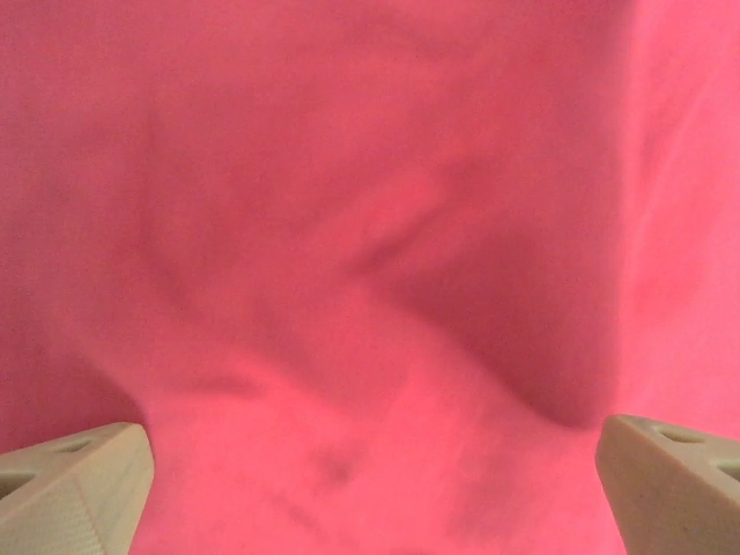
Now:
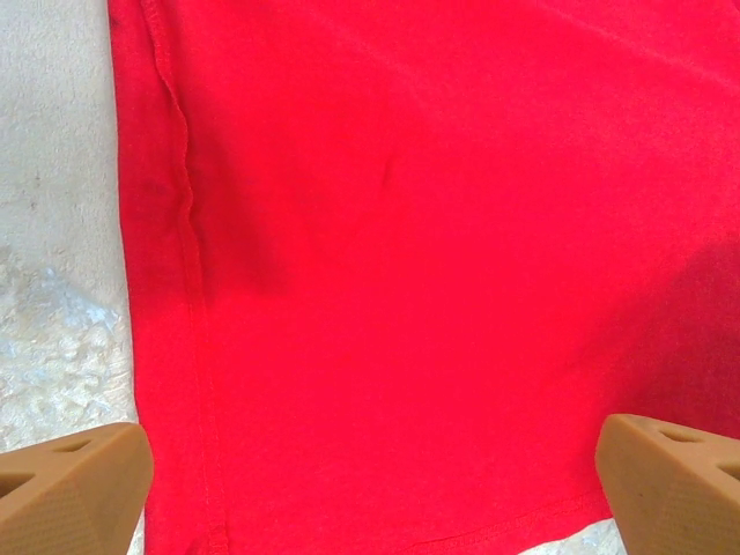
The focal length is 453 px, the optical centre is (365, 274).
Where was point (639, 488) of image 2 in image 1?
on the gripper
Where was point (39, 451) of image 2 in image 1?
on the gripper
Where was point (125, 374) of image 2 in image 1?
out of view
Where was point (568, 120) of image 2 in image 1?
out of view
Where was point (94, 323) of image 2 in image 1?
out of view
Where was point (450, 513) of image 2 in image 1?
out of view
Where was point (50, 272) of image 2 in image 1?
out of view
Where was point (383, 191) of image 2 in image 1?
out of view
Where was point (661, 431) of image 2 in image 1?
on the gripper
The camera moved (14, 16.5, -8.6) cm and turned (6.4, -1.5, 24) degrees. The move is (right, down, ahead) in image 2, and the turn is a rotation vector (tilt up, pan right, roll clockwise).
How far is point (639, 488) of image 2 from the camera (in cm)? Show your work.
Same point in image 1: it moves with the camera, so can't triangulate
Estimated depth ≈ 8.1 cm
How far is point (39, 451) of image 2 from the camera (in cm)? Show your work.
Same point in image 1: it moves with the camera, so can't triangulate
Estimated depth ≈ 7.8 cm
